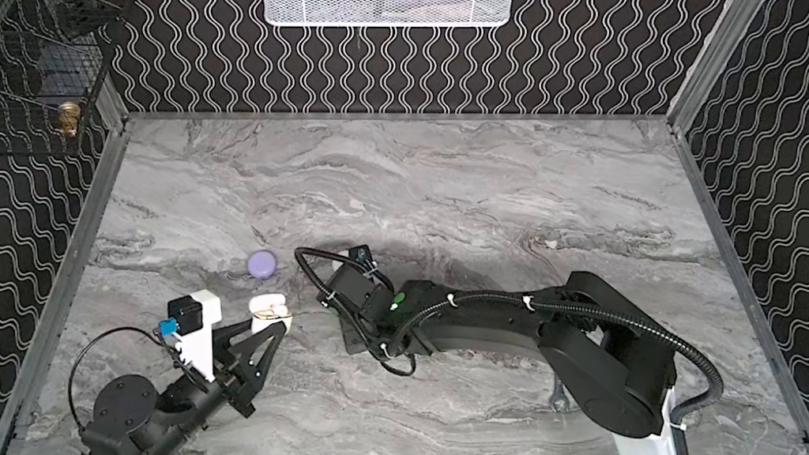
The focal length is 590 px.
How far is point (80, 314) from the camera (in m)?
0.955
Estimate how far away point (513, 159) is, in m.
1.170
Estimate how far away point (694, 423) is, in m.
0.853
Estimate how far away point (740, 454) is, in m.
0.823
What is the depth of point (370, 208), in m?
1.089
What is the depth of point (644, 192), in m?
1.116
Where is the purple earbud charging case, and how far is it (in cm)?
(262, 265), 100.4 cm
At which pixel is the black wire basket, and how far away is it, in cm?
(28, 73), 95.8 cm
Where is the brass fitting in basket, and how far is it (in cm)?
(67, 110), 83.2 cm
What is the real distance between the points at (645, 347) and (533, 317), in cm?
10.0
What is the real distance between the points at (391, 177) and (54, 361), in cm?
64.0
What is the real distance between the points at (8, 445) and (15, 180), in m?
0.392
